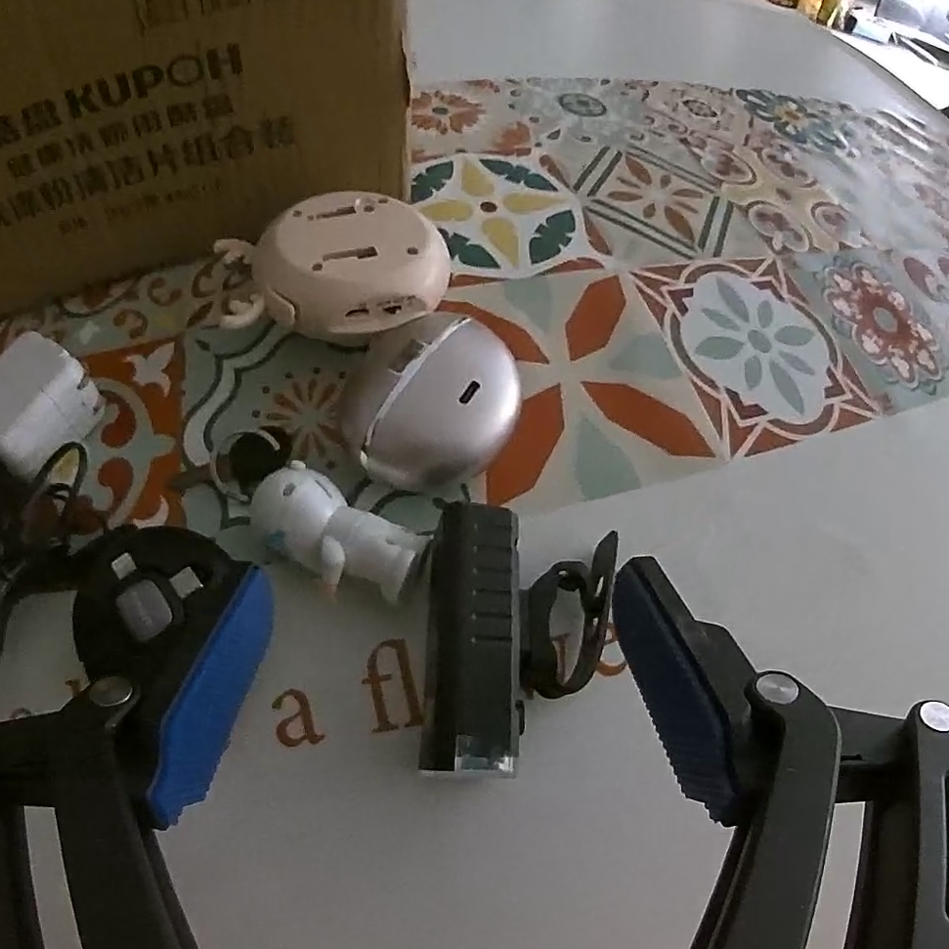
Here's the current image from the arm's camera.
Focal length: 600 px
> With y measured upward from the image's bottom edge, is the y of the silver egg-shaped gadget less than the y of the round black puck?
No
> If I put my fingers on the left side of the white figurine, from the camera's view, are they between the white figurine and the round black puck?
Yes
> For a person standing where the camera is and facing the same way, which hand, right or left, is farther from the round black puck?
Right
